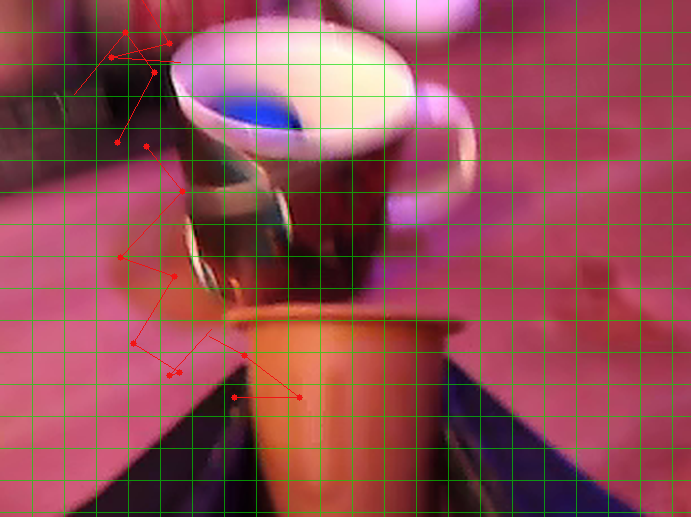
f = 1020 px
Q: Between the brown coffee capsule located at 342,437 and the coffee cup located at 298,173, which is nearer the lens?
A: the brown coffee capsule
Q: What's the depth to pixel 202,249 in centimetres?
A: 35.1 cm
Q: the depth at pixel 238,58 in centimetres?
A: 35.4 cm
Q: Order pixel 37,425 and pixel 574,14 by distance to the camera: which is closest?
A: pixel 37,425
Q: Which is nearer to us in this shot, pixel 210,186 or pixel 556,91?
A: pixel 210,186
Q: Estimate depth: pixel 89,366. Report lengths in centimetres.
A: 33.0 cm
